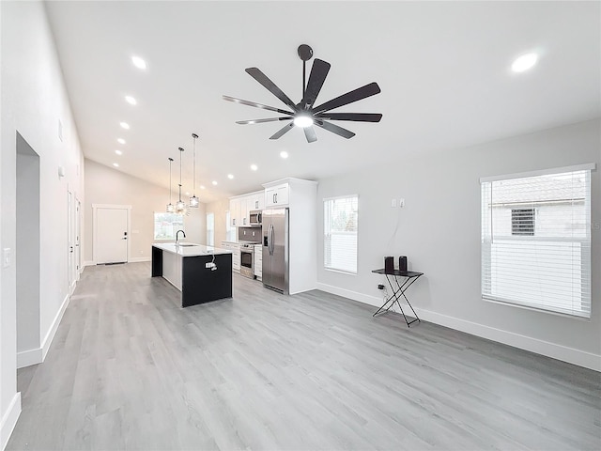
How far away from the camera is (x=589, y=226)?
269cm

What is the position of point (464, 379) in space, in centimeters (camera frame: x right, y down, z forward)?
(152, 143, 247)

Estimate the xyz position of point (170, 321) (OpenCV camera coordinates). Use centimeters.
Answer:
(-189, 140, 387)

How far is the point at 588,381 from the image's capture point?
2.44 meters

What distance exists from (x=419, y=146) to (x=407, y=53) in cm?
166

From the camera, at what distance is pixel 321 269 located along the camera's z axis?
580cm

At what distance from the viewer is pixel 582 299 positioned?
8.95 ft

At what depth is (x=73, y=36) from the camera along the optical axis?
3.13 metres

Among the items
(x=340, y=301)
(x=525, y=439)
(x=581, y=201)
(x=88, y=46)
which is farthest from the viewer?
(x=340, y=301)

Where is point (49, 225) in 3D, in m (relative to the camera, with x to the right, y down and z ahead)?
(-3.02, -0.01, 3.20)

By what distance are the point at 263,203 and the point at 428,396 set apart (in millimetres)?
5604

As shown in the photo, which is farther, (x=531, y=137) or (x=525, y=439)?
(x=531, y=137)

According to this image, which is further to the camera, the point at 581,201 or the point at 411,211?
the point at 411,211

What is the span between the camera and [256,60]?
9.30ft

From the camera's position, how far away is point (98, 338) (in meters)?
3.27

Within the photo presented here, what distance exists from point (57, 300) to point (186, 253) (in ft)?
5.91

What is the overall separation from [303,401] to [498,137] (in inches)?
142

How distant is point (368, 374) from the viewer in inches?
99.9

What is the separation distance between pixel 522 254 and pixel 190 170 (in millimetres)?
7489

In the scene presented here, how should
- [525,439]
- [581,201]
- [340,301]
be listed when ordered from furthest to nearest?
[340,301] > [581,201] > [525,439]

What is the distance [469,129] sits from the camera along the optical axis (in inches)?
125

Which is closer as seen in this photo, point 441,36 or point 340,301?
point 441,36

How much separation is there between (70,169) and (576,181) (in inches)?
306
